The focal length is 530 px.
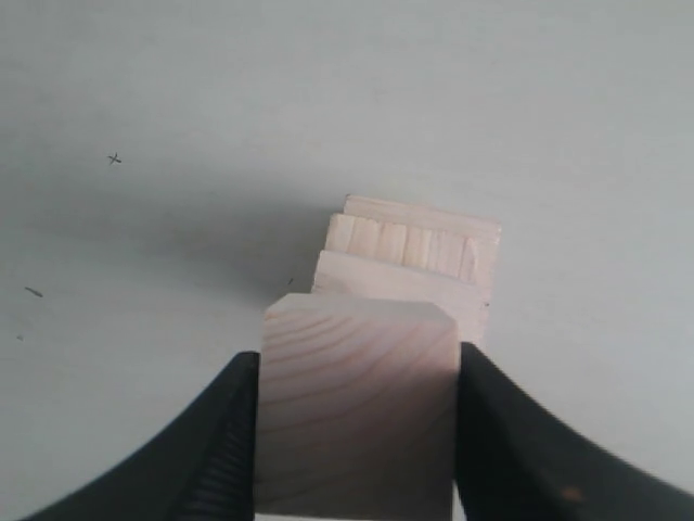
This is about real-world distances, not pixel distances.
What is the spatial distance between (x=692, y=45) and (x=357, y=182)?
8.96 inches

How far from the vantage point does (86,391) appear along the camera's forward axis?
0.360 m

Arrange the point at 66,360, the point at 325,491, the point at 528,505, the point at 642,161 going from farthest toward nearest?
the point at 66,360 → the point at 642,161 → the point at 325,491 → the point at 528,505

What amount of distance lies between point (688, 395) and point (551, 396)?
0.266 feet

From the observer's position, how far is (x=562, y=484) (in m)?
0.067

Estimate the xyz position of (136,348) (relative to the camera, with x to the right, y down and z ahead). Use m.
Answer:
(-0.139, 0.073, 0.358)

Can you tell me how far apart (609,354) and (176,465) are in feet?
1.053

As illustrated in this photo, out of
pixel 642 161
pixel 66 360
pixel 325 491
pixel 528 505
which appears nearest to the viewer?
pixel 528 505

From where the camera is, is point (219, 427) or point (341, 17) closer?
point (219, 427)

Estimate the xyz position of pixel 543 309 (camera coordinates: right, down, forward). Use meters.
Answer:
(0.125, 0.044, 0.337)

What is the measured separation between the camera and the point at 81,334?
1.189ft

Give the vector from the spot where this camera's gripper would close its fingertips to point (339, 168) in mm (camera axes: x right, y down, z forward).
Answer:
(-5, -81, 232)

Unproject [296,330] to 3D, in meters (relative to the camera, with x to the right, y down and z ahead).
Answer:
(-0.010, 0.018, 0.106)

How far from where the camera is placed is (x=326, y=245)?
0.211 m

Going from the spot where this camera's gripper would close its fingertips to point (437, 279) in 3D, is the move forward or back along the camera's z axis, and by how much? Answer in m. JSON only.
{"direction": "forward", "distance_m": 0.082}

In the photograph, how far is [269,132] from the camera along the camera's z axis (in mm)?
357

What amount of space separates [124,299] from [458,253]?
0.815 ft

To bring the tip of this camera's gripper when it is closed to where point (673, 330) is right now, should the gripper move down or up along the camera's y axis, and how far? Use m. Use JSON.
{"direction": "down", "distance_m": 0.022}

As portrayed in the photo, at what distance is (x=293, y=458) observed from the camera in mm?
104

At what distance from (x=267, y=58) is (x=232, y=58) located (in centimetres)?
2.4

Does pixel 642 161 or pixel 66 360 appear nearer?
pixel 642 161

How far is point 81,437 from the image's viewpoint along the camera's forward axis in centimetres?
35.9

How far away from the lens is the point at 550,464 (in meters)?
0.072

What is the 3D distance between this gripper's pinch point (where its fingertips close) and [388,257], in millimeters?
94

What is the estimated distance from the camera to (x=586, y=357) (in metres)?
0.334

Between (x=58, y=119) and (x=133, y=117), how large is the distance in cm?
5.4

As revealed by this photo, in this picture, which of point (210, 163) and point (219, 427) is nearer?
point (219, 427)
